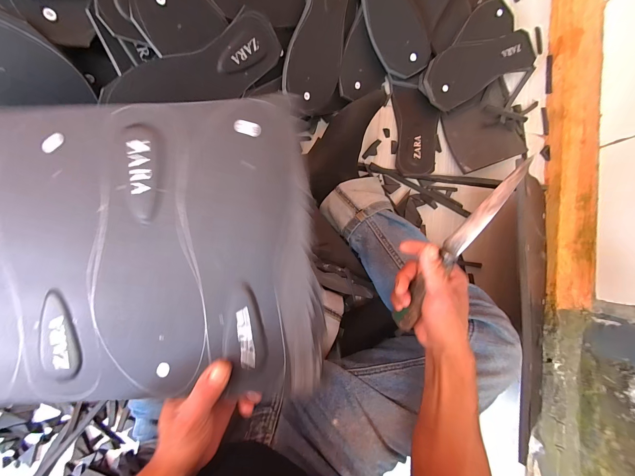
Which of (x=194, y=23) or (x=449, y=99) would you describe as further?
(x=449, y=99)

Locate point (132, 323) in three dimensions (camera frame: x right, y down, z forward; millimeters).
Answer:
(-168, 78, 243)

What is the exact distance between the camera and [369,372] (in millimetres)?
387

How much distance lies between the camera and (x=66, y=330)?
0.24 m

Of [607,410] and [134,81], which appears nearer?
[134,81]

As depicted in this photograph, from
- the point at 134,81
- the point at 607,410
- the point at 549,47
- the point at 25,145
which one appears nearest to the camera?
the point at 25,145

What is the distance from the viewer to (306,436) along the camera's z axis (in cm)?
36.1

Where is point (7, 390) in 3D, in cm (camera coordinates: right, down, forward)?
(-28.1, 13.9, 24.3)

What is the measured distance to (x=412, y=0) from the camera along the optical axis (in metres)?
0.49

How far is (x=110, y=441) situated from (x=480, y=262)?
760mm

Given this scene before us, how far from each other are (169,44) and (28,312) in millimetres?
334

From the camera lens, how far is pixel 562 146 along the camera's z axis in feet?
1.83

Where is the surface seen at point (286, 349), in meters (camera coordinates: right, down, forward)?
(-0.027, 0.099, 0.238)

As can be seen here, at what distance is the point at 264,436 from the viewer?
0.33 meters

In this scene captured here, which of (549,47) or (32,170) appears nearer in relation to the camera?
(32,170)

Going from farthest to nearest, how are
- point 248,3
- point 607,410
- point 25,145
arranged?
point 607,410 → point 248,3 → point 25,145

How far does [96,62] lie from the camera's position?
355 mm

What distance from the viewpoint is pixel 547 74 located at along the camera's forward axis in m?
0.59

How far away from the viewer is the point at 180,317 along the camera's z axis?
241 millimetres

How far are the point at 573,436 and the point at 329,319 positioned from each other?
1.785ft

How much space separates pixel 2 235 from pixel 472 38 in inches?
29.69

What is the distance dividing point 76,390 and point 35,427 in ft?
1.18

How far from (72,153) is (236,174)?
0.14 m
